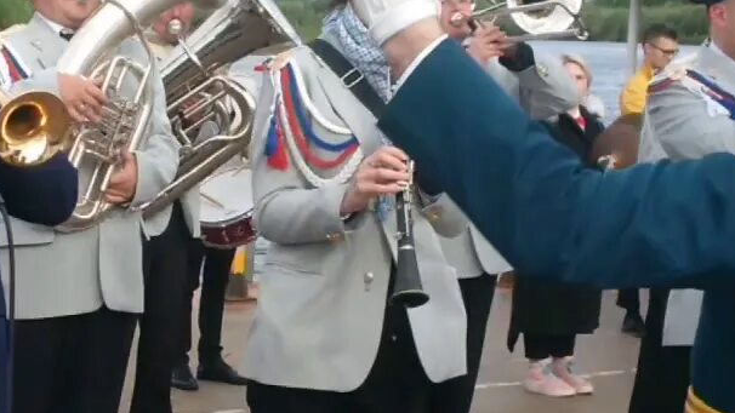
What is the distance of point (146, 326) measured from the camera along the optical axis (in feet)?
22.0

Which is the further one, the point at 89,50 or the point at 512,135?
the point at 89,50

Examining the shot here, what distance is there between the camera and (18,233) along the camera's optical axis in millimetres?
4529

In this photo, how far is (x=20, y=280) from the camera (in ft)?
15.0

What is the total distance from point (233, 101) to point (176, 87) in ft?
1.27

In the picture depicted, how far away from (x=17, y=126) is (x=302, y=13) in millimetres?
2248

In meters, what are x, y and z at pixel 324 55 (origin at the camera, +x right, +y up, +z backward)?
(-0.12, 0.42, -4.07)

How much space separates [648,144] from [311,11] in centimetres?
129

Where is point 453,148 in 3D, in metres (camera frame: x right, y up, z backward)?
(0.12, 0.08, -2.00)

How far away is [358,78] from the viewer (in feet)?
13.2

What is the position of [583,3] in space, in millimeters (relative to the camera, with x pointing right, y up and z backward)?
(776, 733, -5336)

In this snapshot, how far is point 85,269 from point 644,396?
2.61 metres

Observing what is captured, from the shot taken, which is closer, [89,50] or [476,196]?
[476,196]

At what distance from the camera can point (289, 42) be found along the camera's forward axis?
15.7 feet

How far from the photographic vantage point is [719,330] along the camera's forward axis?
2.32 m

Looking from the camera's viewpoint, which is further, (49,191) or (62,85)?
(62,85)

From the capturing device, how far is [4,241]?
4.46 m

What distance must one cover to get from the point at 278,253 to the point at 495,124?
2157 millimetres

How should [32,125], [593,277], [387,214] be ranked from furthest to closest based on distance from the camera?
[387,214]
[32,125]
[593,277]

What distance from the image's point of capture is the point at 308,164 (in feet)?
13.1

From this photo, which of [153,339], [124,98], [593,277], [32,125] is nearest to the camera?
[593,277]

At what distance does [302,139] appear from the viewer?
400 centimetres

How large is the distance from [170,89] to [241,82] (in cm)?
50
